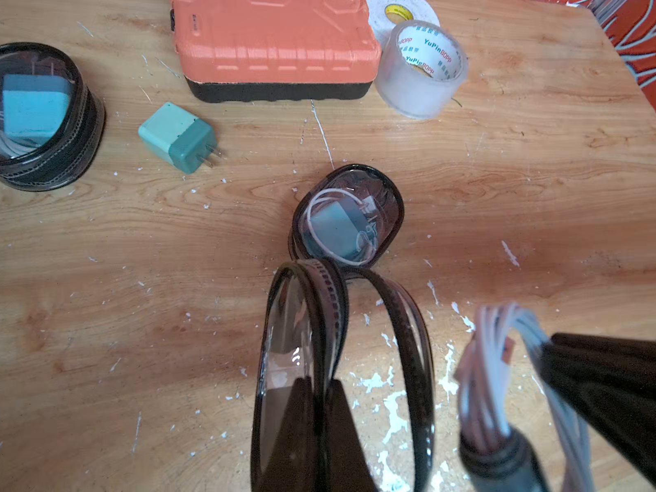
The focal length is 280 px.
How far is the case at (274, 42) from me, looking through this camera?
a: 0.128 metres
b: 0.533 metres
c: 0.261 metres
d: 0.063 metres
c: 0.261 metres
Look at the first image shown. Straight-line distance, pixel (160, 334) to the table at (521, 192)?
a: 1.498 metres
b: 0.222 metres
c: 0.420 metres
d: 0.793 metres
c: 0.420 metres
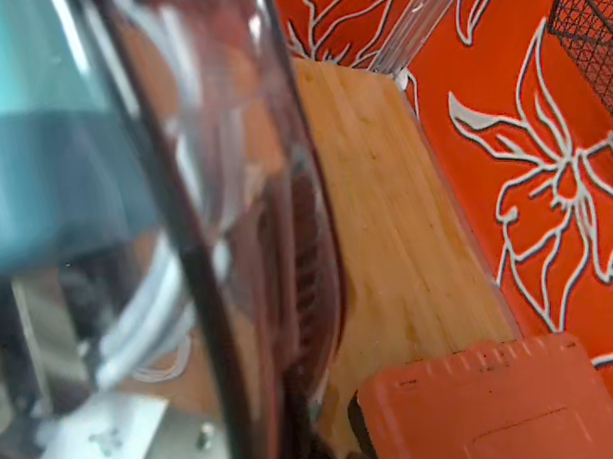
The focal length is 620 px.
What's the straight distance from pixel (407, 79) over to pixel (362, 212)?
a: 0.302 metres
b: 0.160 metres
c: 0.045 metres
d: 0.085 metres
a: 0.302 metres
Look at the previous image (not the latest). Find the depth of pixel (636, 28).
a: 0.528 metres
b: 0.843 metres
a: 0.528 metres
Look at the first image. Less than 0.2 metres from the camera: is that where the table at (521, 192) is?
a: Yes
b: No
b: No
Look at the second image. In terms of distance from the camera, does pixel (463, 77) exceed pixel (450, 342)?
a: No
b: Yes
b: Yes
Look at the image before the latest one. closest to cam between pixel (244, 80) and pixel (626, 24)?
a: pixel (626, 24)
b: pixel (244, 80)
b: pixel (244, 80)
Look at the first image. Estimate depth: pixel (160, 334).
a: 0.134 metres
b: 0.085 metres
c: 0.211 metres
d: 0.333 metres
c: 0.211 metres
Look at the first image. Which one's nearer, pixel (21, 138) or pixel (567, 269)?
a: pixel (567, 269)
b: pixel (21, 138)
b: pixel (21, 138)
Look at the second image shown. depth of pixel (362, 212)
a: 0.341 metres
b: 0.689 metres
b: 0.689 metres
